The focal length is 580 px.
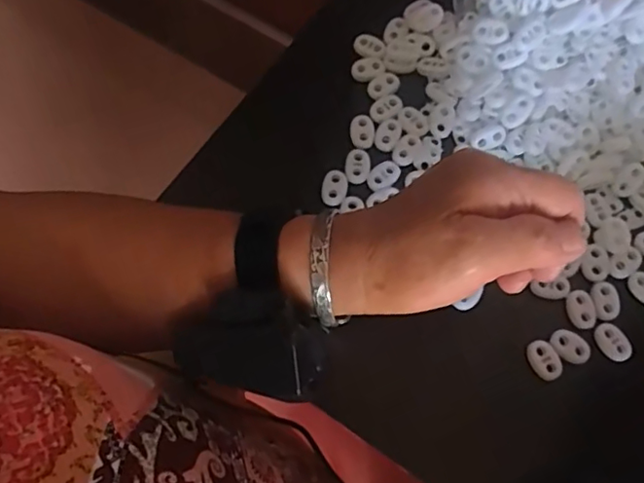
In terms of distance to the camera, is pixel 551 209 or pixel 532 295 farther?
pixel 532 295

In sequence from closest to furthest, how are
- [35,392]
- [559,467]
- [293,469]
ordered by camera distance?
[35,392], [559,467], [293,469]

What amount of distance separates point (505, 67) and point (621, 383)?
0.199 meters

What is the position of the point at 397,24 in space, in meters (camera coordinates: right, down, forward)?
(0.051, -0.147, 0.391)

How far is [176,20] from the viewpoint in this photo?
1.510 m

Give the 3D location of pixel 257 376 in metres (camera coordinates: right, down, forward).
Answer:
(-0.027, 0.056, 0.239)

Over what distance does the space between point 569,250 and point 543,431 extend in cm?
12.1

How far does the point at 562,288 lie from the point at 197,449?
222mm

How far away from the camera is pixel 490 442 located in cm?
31.4

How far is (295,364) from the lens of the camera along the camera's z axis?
0.761 feet

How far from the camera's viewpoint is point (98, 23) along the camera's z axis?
1537mm

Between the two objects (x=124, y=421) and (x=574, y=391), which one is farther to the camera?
(x=574, y=391)

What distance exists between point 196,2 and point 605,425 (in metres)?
1.420

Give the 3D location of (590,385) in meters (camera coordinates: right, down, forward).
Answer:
(0.149, 0.080, 0.320)

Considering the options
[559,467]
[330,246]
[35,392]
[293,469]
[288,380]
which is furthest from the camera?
[293,469]

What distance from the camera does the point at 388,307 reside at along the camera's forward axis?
25.2 cm

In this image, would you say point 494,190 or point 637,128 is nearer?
point 494,190

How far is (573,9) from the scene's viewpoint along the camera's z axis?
346 millimetres

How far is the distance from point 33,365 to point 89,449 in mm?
38

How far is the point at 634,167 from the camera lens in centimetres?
35.2

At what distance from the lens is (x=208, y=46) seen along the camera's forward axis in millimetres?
1592

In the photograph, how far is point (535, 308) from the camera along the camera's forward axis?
1.098 feet

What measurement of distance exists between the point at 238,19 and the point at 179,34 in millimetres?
178
